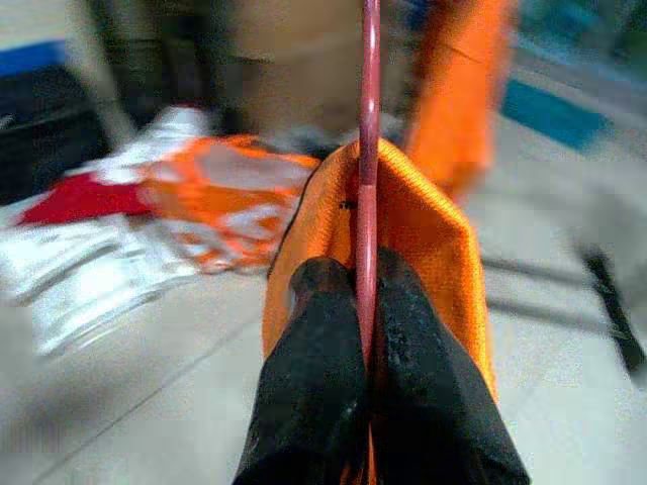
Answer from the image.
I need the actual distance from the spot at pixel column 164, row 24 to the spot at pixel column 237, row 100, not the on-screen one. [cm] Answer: 24.6
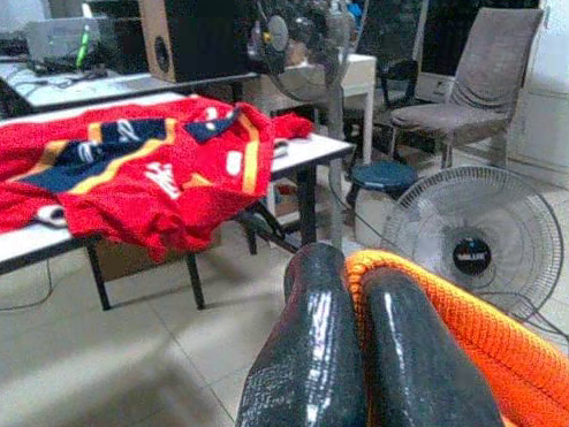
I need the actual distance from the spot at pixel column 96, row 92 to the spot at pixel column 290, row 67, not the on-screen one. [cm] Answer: 53.5
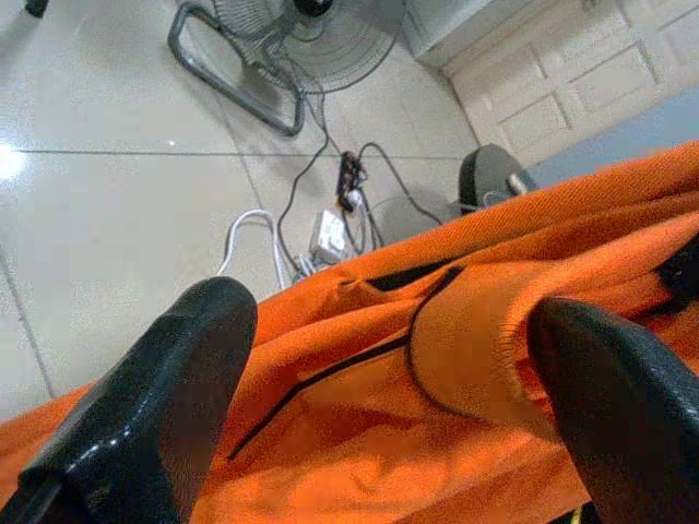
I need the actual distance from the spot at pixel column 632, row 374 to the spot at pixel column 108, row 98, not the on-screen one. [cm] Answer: 97.1
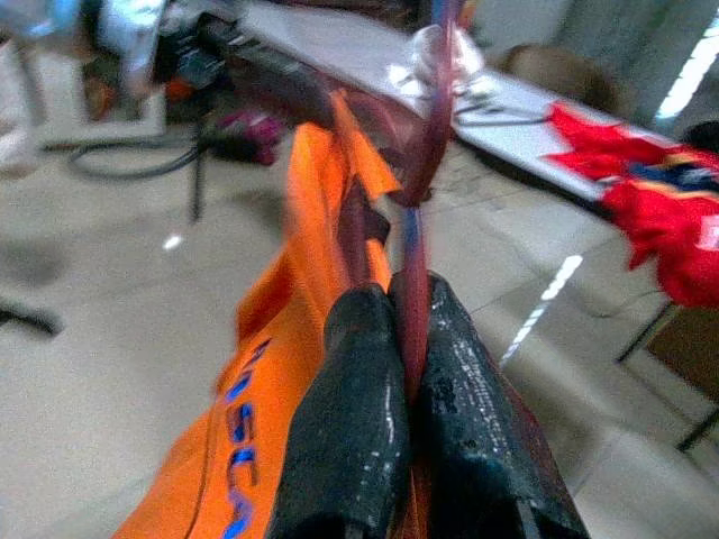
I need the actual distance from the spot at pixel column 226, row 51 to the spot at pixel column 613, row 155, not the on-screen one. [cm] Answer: 74.3
